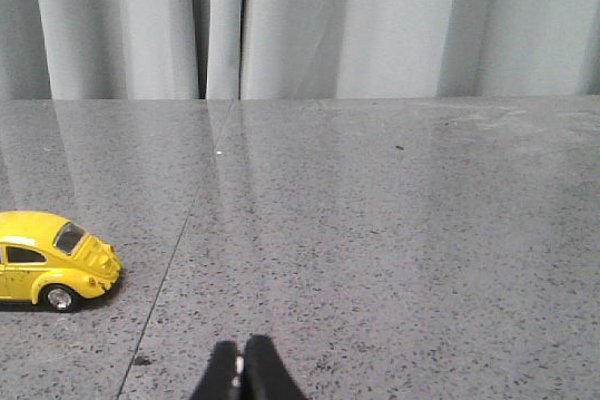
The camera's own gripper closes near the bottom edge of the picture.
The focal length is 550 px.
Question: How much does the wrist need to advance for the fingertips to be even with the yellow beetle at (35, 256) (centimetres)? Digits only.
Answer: 15.0

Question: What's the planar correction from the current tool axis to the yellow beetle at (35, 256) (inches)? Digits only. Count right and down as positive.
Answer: (-4.1, 1.4)

